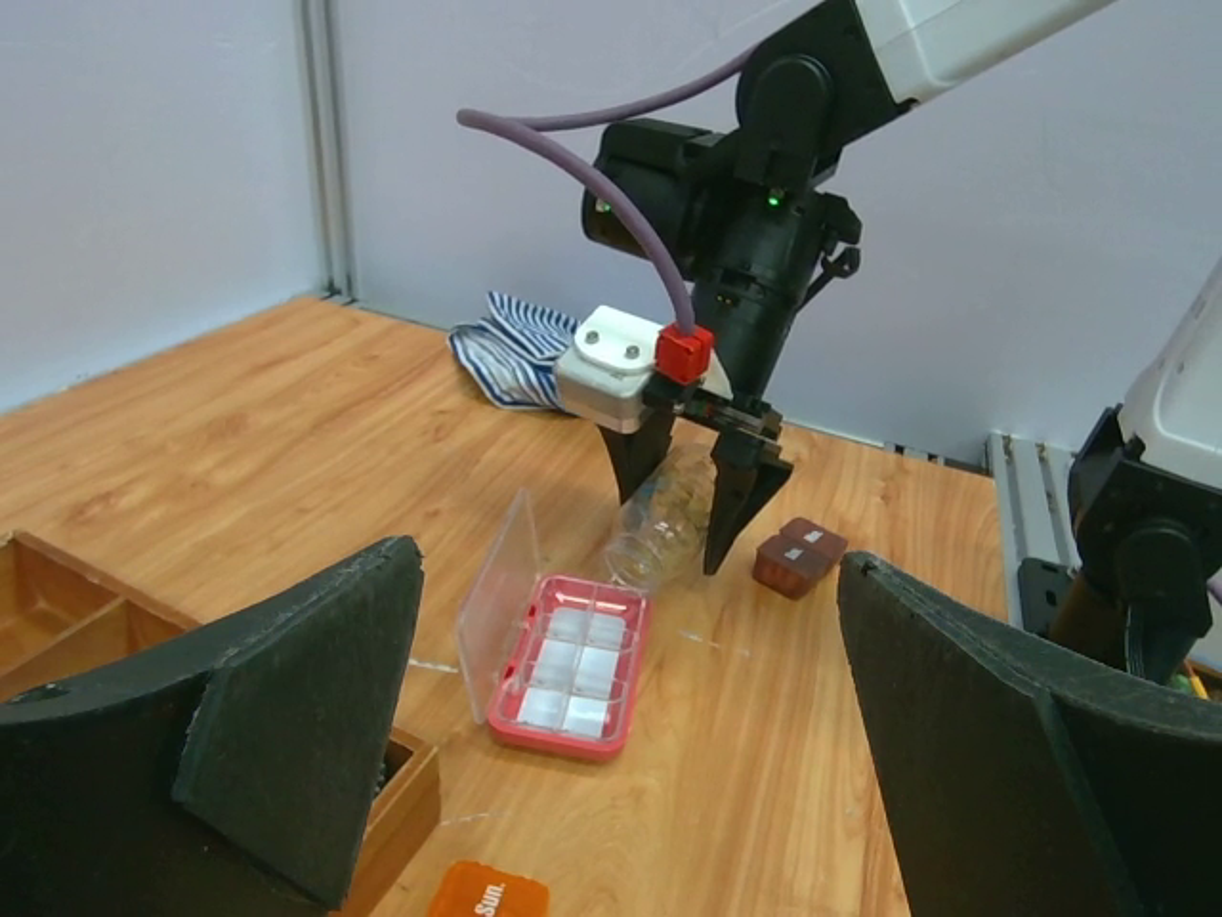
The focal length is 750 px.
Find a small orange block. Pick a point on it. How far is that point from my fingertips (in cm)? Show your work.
Where the fingertips would meet: at (619, 558), depth ~ 14.9 cm
Small orange block: at (478, 889), depth ~ 27.0 cm
Forward = object depth - fingertip depth = 27.0 - 14.9 = 12.1 cm
Right of the fingertips ~ -5.2 cm
Down from the fingertips ~ 13.6 cm
Total distance = sqrt(forward**2 + right**2 + down**2) = sqrt(12.1**2 + (-5.2)**2 + 13.6**2) = 18.9 cm
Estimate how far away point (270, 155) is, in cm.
74.5
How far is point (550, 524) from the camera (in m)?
0.501
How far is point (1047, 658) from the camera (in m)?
0.088
